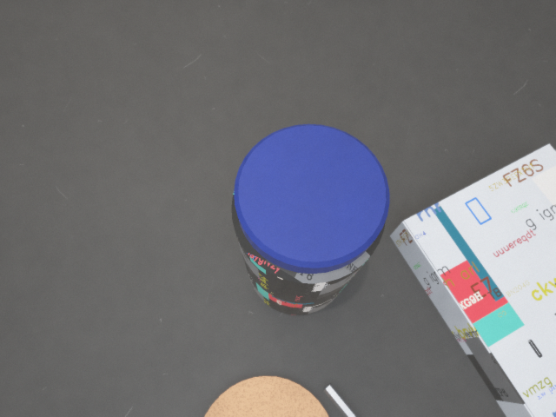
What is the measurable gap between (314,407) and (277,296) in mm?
94

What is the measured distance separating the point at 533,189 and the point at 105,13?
395 mm

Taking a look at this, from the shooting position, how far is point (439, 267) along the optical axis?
0.918 ft

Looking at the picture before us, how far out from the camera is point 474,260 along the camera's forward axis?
281mm

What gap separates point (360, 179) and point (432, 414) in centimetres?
19.2

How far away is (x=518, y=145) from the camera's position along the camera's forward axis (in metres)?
0.35

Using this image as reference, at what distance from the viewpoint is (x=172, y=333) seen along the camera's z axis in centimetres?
29.8

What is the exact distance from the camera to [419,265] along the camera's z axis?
0.30 metres

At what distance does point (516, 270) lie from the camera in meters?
0.28

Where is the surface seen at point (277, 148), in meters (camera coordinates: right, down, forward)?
(0.000, -0.026, 0.184)

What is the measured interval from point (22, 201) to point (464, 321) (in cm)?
33.5

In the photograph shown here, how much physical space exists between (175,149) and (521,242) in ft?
0.87

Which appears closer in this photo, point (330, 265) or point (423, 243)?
point (330, 265)

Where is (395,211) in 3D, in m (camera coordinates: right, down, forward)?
(0.092, 0.002, 0.331)

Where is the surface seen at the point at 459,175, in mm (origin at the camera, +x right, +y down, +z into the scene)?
(146, -27, 342)

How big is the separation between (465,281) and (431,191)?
0.09 meters

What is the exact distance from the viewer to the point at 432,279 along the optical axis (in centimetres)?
29.0

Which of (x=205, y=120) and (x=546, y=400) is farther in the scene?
(x=205, y=120)

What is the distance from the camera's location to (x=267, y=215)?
6.82 inches

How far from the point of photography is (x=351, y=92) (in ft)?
1.21

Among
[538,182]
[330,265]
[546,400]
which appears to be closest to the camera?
[330,265]

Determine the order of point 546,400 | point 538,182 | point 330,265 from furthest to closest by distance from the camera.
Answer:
point 538,182
point 546,400
point 330,265

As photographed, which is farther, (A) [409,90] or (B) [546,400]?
(A) [409,90]
